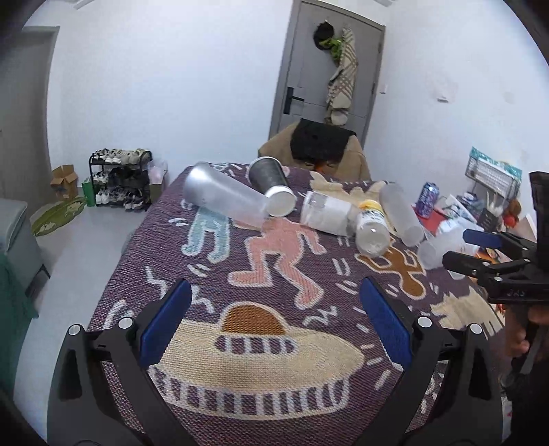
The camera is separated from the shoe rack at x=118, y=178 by 146.9 centimetres.
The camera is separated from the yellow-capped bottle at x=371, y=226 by 33.1 centimetres.
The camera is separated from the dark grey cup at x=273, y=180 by 41.3 centimetres.
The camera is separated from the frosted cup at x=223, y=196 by 35.6 centimetres.
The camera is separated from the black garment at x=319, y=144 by 100.9 centimetres.
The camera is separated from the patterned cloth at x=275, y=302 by 23.9 centimetres.
